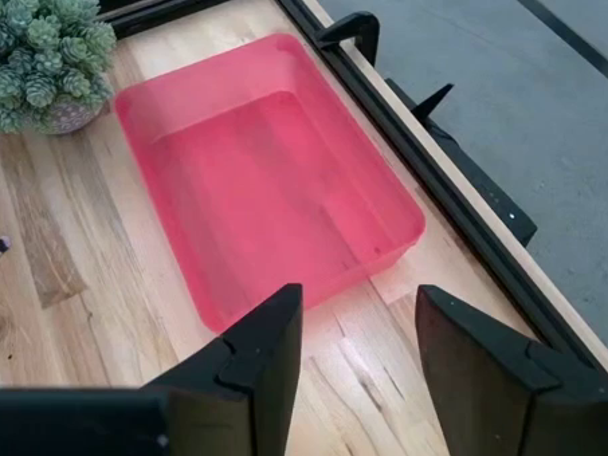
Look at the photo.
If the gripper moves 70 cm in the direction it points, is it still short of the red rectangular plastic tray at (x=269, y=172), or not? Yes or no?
no
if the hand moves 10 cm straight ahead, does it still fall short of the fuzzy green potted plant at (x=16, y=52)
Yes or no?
yes
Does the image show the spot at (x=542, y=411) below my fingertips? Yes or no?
yes
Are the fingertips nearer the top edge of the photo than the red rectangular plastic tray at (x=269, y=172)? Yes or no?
no
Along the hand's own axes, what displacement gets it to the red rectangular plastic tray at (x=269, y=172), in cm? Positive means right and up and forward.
(-6.3, -4.7, 33.7)
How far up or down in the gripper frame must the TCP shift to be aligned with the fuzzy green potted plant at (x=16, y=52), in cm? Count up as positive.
6.5
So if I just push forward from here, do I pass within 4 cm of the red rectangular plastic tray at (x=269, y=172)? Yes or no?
no
